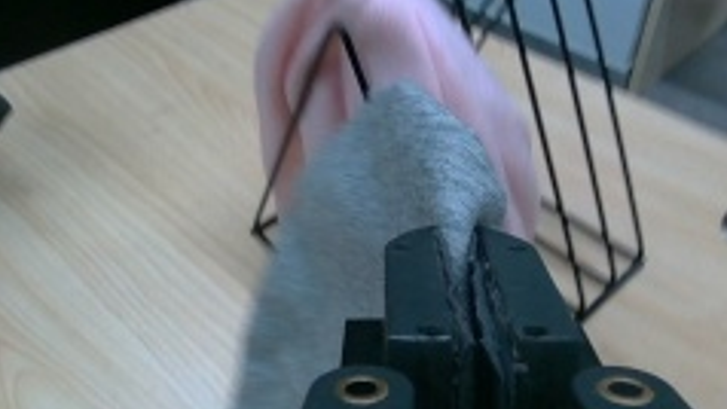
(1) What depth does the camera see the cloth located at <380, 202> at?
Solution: Around 13.0 centimetres.
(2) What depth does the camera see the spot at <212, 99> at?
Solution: Around 54.9 centimetres.
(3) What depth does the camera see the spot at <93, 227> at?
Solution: Around 44.0 centimetres.
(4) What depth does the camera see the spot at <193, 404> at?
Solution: Around 33.9 centimetres.
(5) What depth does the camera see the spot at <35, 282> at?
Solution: Around 40.5 centimetres.
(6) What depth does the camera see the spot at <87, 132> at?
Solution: Around 51.9 centimetres.
